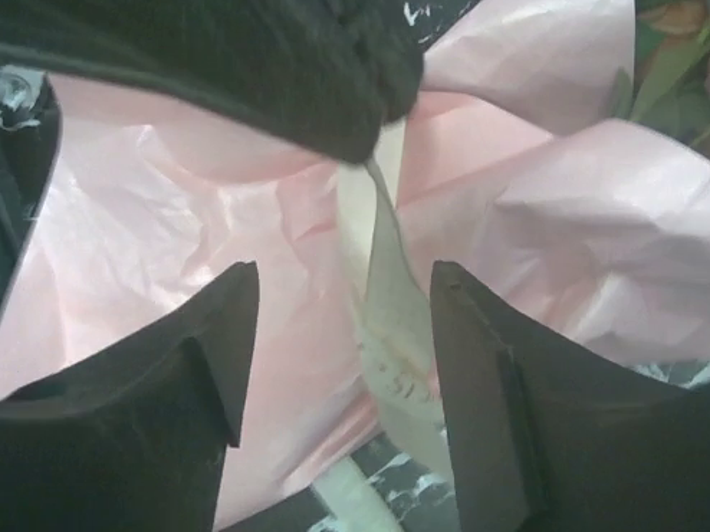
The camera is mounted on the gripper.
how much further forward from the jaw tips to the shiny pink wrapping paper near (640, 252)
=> 3.4 cm.
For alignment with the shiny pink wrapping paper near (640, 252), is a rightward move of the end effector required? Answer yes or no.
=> Yes.
